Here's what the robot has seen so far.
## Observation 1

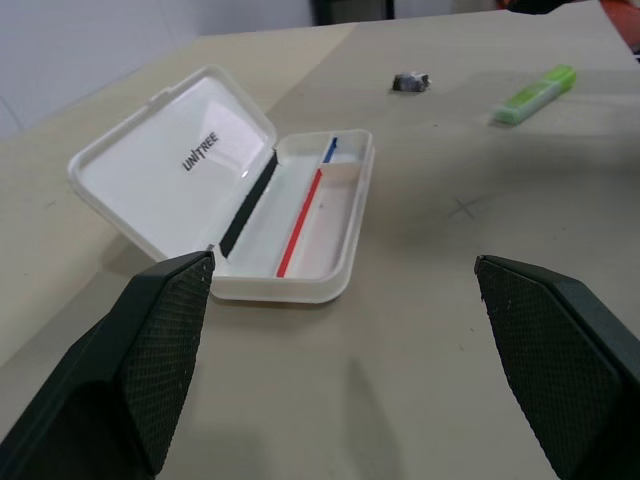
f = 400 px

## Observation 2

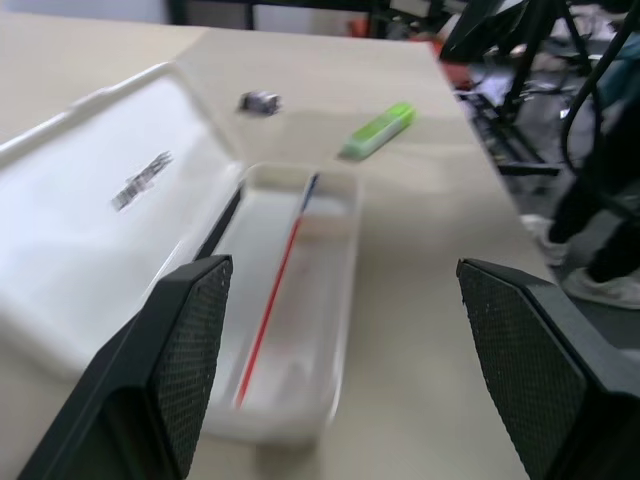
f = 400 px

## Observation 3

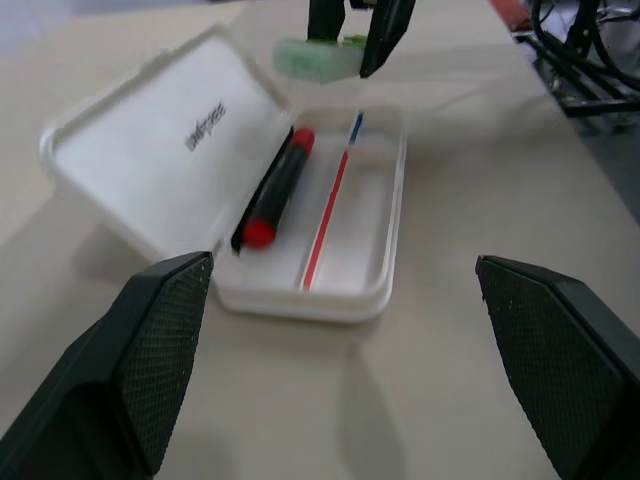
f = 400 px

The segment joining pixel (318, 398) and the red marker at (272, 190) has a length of 12.9 centimeters.
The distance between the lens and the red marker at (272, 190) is 24.4 centimeters.
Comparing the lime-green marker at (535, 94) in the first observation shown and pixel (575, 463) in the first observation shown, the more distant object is the lime-green marker at (535, 94) in the first observation shown.
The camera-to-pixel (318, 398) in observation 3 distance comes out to 16.4 centimeters.
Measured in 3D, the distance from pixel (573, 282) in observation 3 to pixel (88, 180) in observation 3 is 18.1 centimeters.
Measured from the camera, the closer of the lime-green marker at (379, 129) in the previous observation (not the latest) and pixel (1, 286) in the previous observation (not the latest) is pixel (1, 286) in the previous observation (not the latest).
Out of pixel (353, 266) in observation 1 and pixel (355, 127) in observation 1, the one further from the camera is pixel (355, 127) in observation 1.
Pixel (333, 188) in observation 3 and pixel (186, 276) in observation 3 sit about 18.0 centimeters from each other.
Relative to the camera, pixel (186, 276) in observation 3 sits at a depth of 8.5 centimeters.
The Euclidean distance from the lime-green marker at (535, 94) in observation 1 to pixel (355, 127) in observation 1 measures 17.3 centimeters.
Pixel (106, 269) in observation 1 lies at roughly 29.0 centimeters from the camera.
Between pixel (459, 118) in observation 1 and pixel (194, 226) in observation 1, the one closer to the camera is pixel (194, 226) in observation 1.
